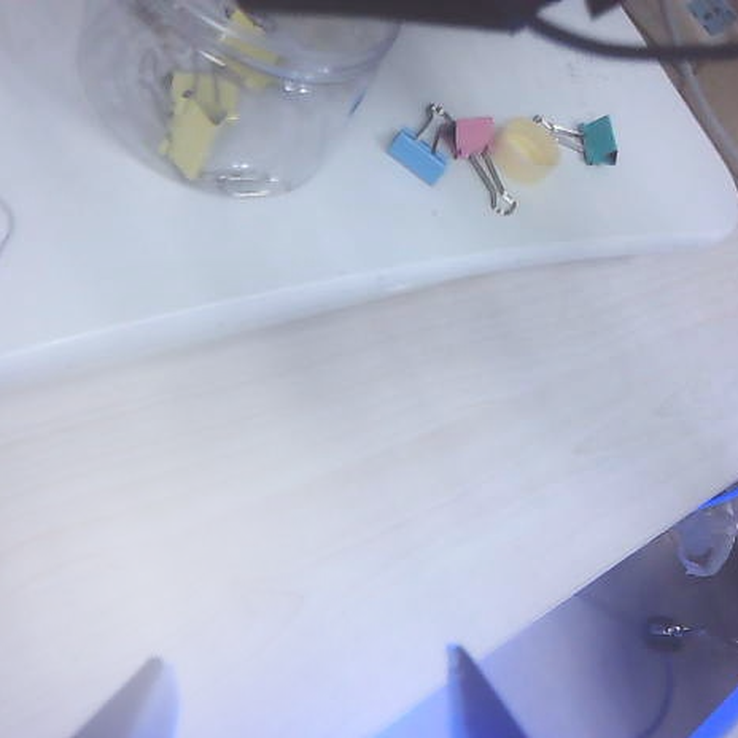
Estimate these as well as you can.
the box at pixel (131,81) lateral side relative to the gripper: Left
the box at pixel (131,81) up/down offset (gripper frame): Up by 5 cm
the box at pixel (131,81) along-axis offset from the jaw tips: 22 cm
